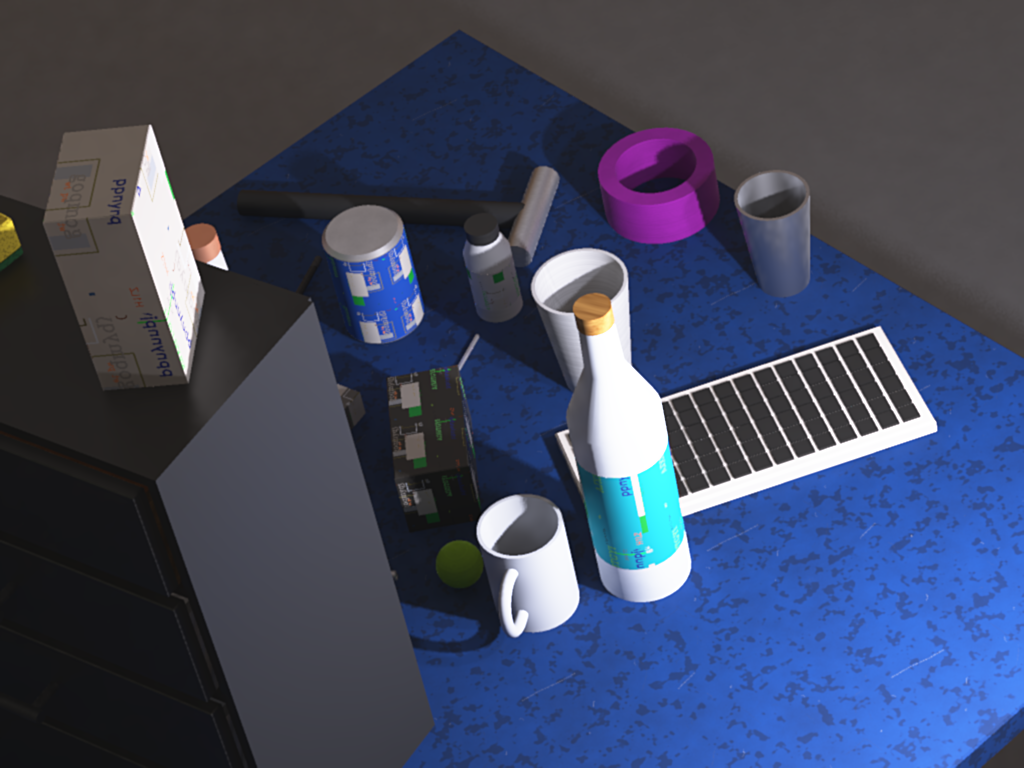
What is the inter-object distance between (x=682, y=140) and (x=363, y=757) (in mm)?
749

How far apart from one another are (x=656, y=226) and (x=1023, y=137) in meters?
1.305

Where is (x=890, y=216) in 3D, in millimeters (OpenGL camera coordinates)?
(480, 212, -4012)

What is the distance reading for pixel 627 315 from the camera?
2734 mm

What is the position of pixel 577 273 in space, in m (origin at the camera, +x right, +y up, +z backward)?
(0.057, 0.096, -2.763)

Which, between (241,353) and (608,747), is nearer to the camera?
(241,353)

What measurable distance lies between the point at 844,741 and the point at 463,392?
1.618ft

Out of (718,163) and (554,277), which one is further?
(718,163)

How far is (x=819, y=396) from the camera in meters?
2.713

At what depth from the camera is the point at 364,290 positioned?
2.824 meters

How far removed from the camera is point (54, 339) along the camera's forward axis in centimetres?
223.9

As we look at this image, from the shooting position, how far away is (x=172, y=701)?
231.0cm

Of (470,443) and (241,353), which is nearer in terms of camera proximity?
(241,353)

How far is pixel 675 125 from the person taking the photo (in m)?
4.208

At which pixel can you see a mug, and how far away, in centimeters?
(528, 564), 254.2 centimeters

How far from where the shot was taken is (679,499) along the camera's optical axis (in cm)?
265.9

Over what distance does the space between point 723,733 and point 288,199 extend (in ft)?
2.557

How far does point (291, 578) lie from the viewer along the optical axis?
230.0cm
